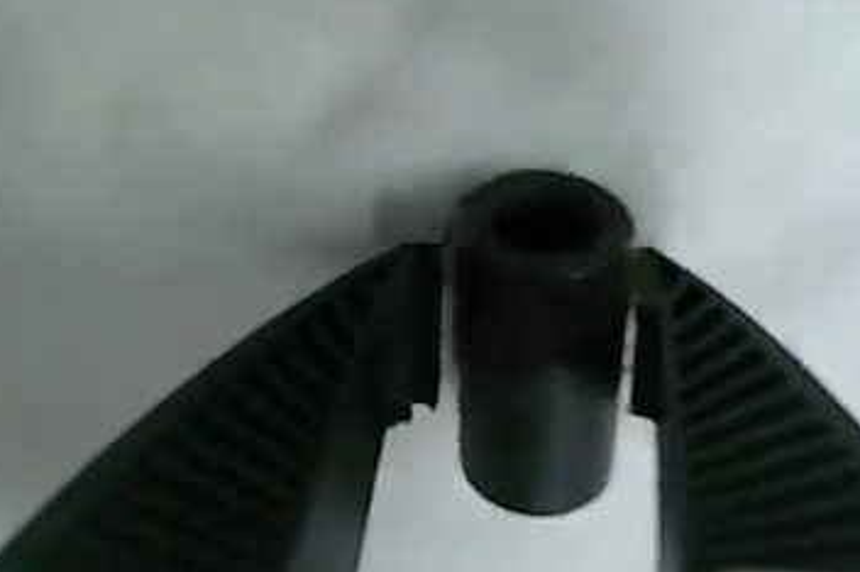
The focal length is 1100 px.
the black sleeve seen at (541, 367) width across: 0.019 metres
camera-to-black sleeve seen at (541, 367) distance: 0.117 metres
